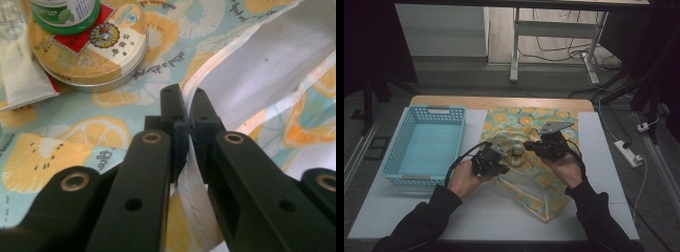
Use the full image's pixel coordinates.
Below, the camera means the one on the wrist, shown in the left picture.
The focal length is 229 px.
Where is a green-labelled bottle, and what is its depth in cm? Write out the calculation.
Location: (65, 14)
Endpoints: (35, 17), (97, 17)
Span in the image = 97 - 35 = 62 px
Physical span ≈ 3.4 cm
Depth = focal length × physical span / span in the image = 229 × 3.4 / 62 = 12.6 cm
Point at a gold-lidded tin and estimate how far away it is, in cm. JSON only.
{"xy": [94, 49], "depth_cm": 13.2}
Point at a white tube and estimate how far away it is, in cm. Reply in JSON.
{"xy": [13, 58], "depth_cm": 13.6}
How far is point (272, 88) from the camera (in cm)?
14.5
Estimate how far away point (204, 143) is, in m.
0.086
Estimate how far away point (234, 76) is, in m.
0.140
